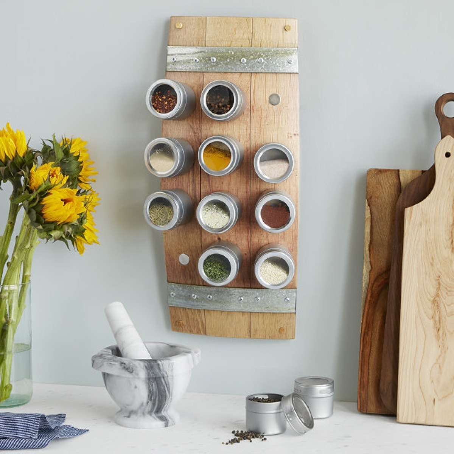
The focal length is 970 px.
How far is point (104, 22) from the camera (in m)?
1.622
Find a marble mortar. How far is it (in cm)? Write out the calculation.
Location: (147, 382)
Edge pixels: (109, 393), (199, 361)
Span in the image = sqrt((199 - 109)^2 + (393 - 361)^2) = 96 px
True span: about 14.1 cm
Distance from the camera = focal length * true span / span in the image = 970 * 14.1 / 96 = 142.5 cm
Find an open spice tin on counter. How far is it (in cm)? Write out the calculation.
Location: (277, 413)
Edge pixels: (246, 411), (311, 417)
Span in the image = sqrt((311 - 246)^2 + (417 - 411)^2) = 65 px
True span: about 9.6 cm
Distance from the camera = focal length * true span / span in the image = 970 * 9.6 / 65 = 143.3 cm
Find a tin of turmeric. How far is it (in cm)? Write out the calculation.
Location: (217, 156)
Edge pixels: (209, 143), (224, 168)
Span in the image = sqrt((224 - 209)^2 + (168 - 143)^2) = 29 px
True span: about 4.5 cm
Distance from the camera = focal length * true span / span in the image = 970 * 4.5 / 29 = 150.5 cm
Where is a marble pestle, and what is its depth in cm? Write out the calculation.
Location: (125, 333)
Edge pixels: (109, 303), (140, 359)
Span in the image = sqrt((140 - 109)^2 + (359 - 303)^2) = 64 px
True span: about 9.6 cm
Distance from the camera = focal length * true span / span in the image = 970 * 9.6 / 64 = 145.5 cm
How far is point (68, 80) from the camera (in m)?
1.642
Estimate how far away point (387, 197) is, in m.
1.529
